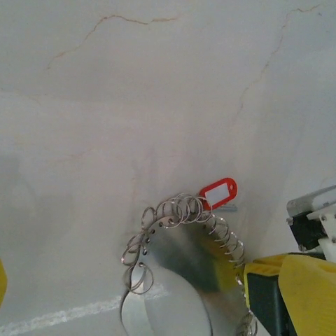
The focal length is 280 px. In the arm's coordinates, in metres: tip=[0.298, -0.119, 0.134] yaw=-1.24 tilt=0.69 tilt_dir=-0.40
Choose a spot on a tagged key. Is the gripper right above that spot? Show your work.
Tagged key: pixel (219, 191)
Spot straight below the gripper: (63, 224)
Error right in the image ≈ 0.146 m
Error up in the image ≈ 0.019 m
Image right, in the arm's axes = (cos(yaw), sin(yaw)) = (cos(-1.24), sin(-1.24)) = (0.325, -0.946)
Image up, in the arm's axes = (-sin(yaw), cos(yaw)) = (0.946, 0.325)
Move = error right × image right + error up × image up = 0.146 × (0.325, -0.946) + 0.019 × (0.946, 0.325) = (0.065, -0.132) m
Goal = tip + move = (0.298, -0.119) + (0.065, -0.132) = (0.363, -0.251) m
Distance to move = √(0.065² + (-0.132)²) = 0.147 m
Lined up (within 0.02 m)? 0.147 ≥ 0.02, so no
